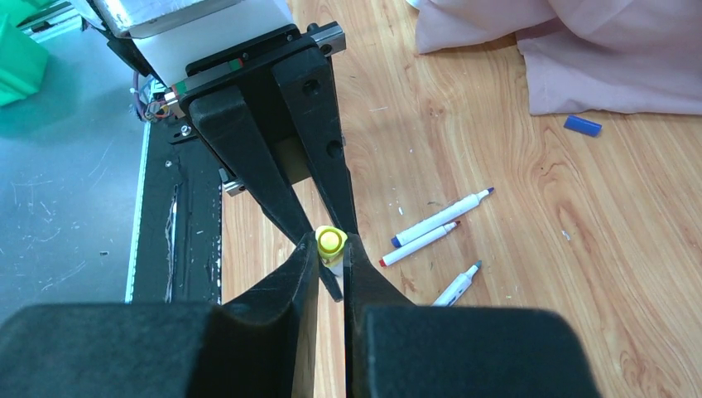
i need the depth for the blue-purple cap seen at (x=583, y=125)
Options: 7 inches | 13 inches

13 inches

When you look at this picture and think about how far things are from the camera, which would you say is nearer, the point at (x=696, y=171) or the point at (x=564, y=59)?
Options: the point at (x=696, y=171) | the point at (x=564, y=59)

the point at (x=696, y=171)

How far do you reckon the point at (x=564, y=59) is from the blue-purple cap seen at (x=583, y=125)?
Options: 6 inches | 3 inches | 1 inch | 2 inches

3 inches

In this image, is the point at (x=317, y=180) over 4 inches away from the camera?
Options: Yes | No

Yes

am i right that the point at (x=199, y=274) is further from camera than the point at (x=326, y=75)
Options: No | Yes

Yes

